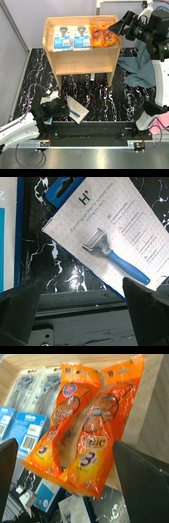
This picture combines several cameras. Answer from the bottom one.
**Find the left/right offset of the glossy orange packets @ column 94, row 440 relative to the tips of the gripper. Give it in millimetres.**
Right 35 mm

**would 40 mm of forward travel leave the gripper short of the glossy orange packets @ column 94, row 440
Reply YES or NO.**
NO

